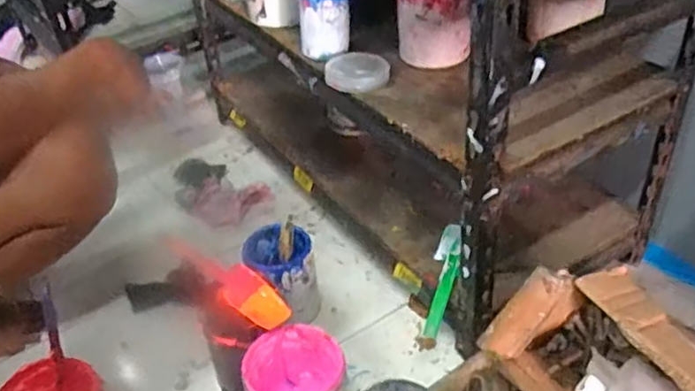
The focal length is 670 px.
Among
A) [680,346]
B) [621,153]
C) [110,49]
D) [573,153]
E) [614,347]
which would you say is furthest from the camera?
[621,153]

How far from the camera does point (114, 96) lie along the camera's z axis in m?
0.86

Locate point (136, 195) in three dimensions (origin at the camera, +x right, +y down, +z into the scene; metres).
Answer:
(-0.391, 0.001, 1.235)

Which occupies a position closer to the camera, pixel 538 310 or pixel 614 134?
pixel 538 310

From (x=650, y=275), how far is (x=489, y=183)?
451 mm

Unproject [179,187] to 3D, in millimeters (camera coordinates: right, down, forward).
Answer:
(-311, -14, 1232)

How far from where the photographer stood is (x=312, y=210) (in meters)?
1.21

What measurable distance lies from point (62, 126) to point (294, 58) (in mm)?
372

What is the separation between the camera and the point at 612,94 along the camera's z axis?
0.86 metres

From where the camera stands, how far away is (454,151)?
0.78 m

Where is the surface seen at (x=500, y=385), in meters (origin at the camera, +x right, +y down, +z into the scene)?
(0.166, 0.206, 0.710)

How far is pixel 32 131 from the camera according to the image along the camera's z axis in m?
0.77

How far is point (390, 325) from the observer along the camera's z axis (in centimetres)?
99.3

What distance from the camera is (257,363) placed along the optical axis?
2.728 ft

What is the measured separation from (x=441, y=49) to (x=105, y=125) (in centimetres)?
45.1

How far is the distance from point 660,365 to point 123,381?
695 mm

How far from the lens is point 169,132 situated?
1.36 meters

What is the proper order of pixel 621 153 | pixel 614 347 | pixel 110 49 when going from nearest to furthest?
pixel 614 347
pixel 110 49
pixel 621 153

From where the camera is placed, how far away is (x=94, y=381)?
0.81 m

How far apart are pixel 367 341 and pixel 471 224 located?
10.94 inches

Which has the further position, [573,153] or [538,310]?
[573,153]

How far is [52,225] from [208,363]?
0.947 ft
